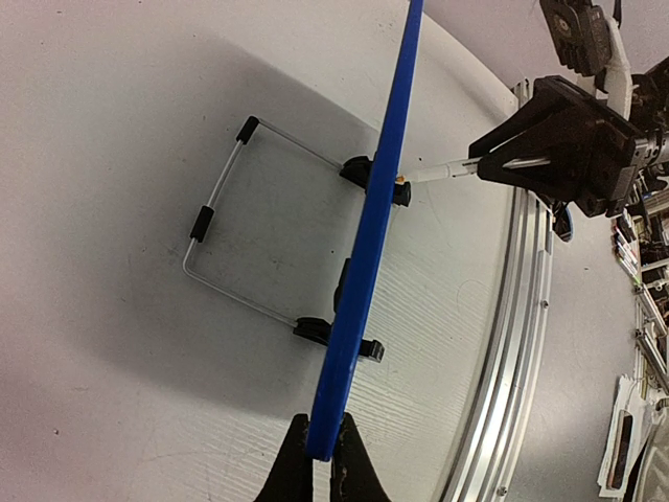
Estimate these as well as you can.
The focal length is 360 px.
**Question:** From where this photo was taken, how far away is the surface at <174, 139>? Tell me briefly.
**Answer:** 272 mm.

**Question:** How far is the surface at <79, 298> from where the picture was taken? Tell me briefly.
**Answer:** Maybe 206 mm.

**Question:** The surface at <312, 305> closer than 130 mm to the lens? (yes/no)
**Answer:** no

**Question:** The surface at <406, 385> is it farther from camera than the surface at <427, 25>? (yes/no)
**Answer:** no

**Question:** For this image, is the camera closer to the surface at <360, 100> or not, when compared with the surface at <243, 286>? (yes/no)
**Answer:** no

